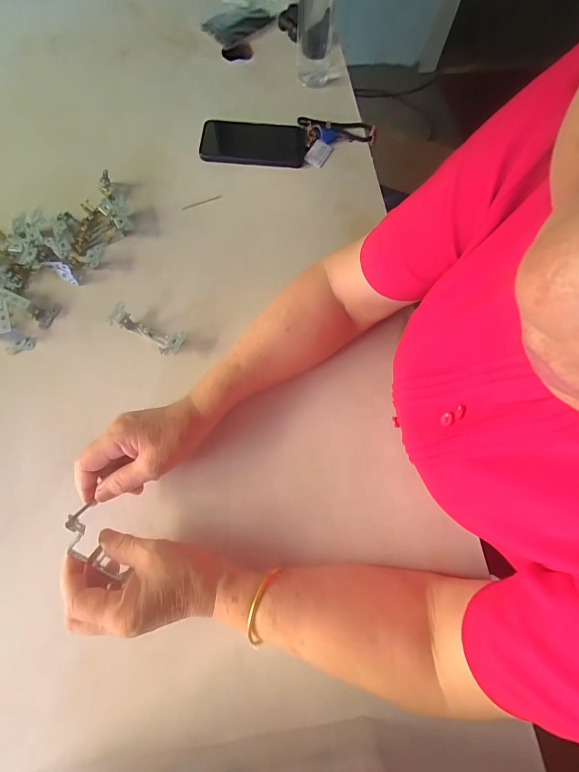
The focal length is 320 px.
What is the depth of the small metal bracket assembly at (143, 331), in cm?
41.3
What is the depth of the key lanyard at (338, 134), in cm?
52.3
